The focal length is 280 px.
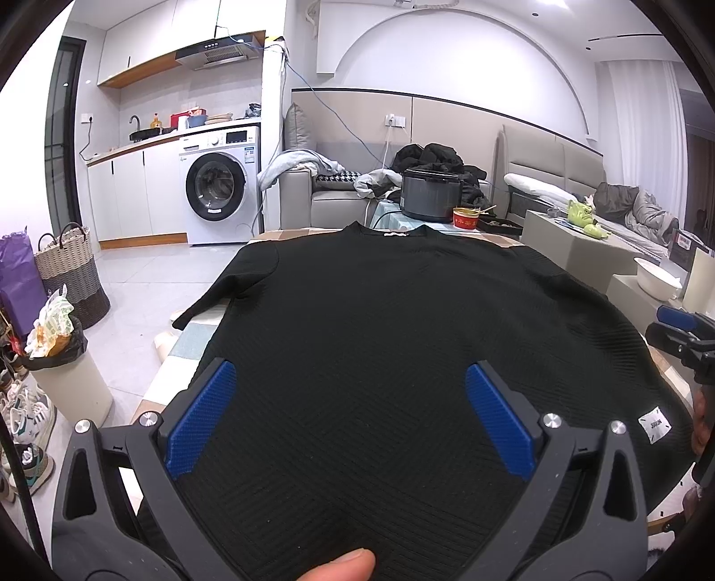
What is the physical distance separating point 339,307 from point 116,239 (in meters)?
3.048

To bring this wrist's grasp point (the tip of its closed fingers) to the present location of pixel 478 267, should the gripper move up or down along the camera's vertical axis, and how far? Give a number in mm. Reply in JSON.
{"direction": "up", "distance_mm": 64}

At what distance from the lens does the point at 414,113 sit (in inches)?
89.10

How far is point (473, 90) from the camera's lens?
2136 mm

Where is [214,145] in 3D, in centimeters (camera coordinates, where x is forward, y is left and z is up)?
(179.4, 105.0, 107.5)

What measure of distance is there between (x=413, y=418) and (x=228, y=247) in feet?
7.266

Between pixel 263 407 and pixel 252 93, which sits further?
pixel 252 93

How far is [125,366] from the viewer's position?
34.33 inches

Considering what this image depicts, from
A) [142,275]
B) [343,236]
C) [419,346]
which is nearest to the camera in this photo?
[419,346]

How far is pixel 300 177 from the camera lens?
1.738 meters

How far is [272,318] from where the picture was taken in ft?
1.152

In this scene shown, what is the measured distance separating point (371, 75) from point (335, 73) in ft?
1.123

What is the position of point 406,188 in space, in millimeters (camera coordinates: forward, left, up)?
(1348, -307, 487)

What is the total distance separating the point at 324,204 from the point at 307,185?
17.9 centimetres

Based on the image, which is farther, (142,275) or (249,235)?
(249,235)

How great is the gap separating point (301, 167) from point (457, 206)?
106.7 cm

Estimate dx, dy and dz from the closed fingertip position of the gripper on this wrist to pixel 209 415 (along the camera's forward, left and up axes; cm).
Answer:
(-4.3, 5.3, -1.7)

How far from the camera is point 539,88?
203.4 centimetres

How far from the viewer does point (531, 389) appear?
8.66 inches

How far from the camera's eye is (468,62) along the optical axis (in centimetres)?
199.1

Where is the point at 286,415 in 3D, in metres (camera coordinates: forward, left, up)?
(0.219, 0.054, -0.118)

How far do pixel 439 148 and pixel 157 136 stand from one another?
250.5 cm

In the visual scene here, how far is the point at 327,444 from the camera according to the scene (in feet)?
0.632

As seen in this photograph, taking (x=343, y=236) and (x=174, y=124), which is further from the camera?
(x=174, y=124)

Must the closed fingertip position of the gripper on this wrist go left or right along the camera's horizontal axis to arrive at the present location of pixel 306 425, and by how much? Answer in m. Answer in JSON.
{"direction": "left", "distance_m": 0.035}

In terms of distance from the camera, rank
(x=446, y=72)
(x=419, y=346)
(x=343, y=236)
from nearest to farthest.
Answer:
(x=419, y=346) < (x=343, y=236) < (x=446, y=72)

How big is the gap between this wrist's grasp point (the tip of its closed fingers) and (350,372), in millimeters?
150
